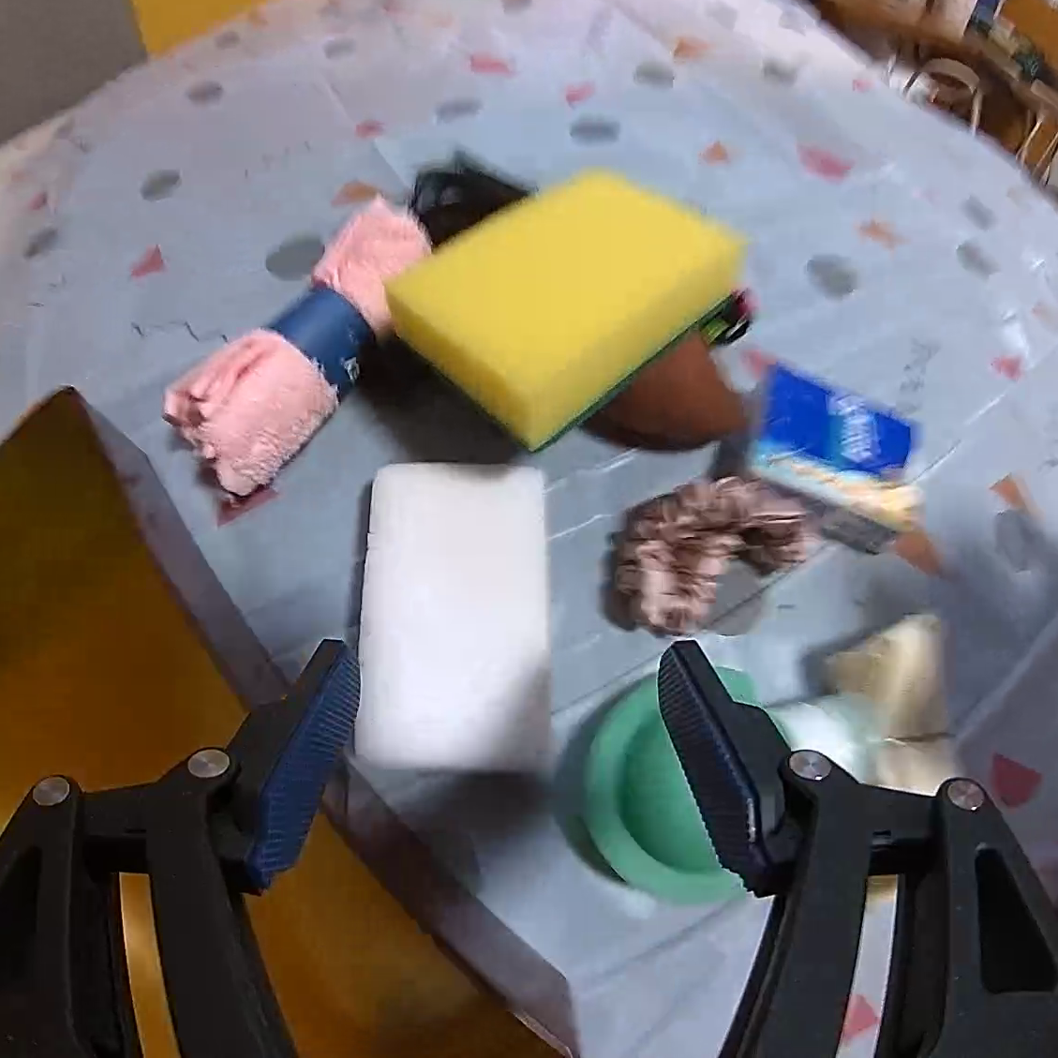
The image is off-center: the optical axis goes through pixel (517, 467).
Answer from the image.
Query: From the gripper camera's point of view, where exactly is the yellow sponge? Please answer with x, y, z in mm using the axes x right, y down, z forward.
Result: (17, -55, 155)
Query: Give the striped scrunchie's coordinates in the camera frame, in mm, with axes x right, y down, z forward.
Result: (63, 19, 180)
